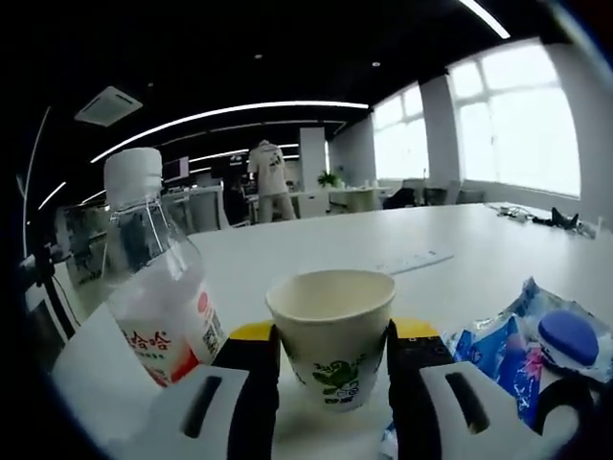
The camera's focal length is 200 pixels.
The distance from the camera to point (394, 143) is 352.1cm.
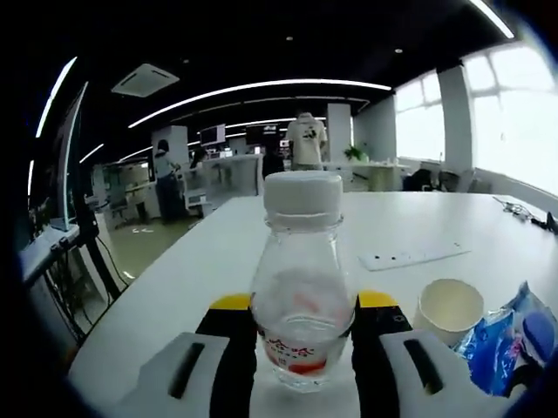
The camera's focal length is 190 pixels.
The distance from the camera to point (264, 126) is 288.7cm.
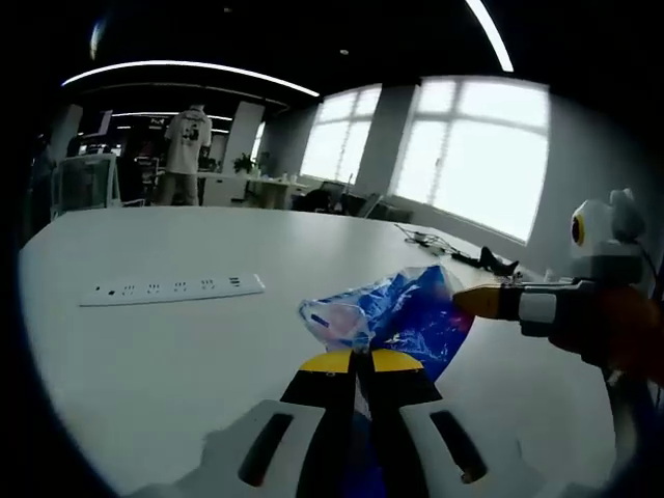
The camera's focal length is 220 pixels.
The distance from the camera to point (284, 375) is 16.5cm.
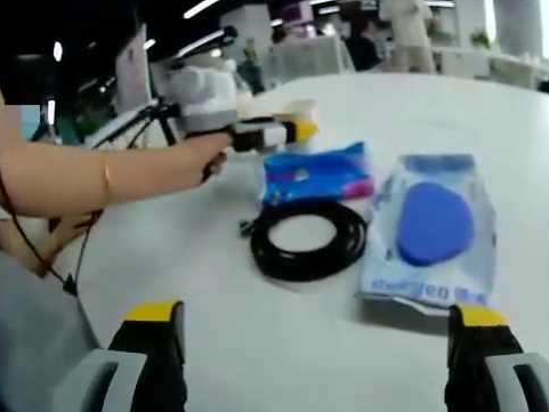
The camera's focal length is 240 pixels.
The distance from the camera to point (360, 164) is 27.3cm.
